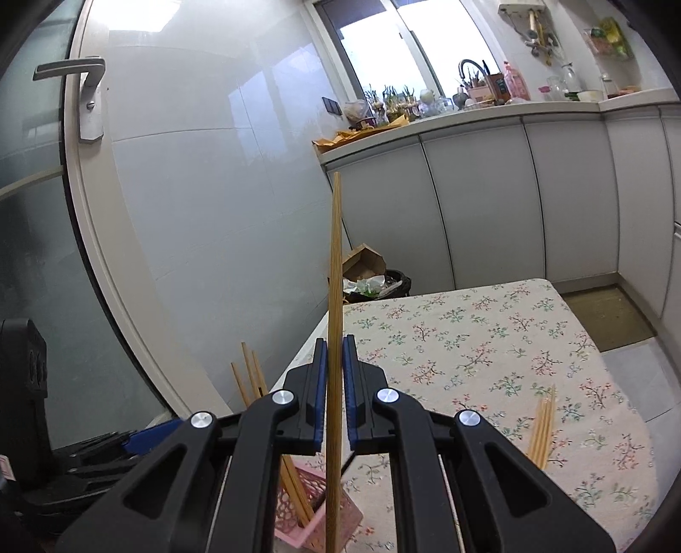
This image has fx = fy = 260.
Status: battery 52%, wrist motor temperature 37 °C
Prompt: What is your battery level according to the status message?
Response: 52%

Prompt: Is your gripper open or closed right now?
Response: My gripper is nearly closed, with its jaws pinched around a wooden stick.

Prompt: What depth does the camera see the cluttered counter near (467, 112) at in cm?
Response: 68cm

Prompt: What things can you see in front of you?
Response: I can see wooden chopsticks, a pink basket, a table with a floral cloth, grey cabinets, a cluttered counter, a window and a door.

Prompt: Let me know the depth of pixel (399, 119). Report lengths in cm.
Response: 101cm

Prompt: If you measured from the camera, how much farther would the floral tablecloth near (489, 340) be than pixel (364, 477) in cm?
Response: 14cm

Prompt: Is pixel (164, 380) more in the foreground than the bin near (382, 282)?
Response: Yes

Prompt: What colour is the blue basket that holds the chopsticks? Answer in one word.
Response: Pink

